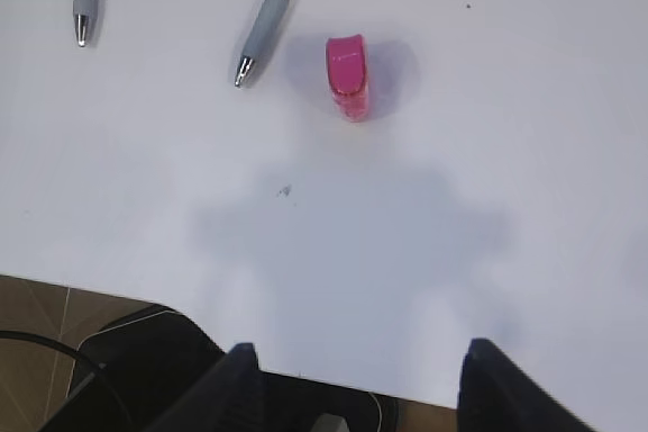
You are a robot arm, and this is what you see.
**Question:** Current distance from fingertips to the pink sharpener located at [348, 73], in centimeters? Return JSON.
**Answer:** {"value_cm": 17.6}

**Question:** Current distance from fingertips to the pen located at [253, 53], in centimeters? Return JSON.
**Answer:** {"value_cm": 22.3}

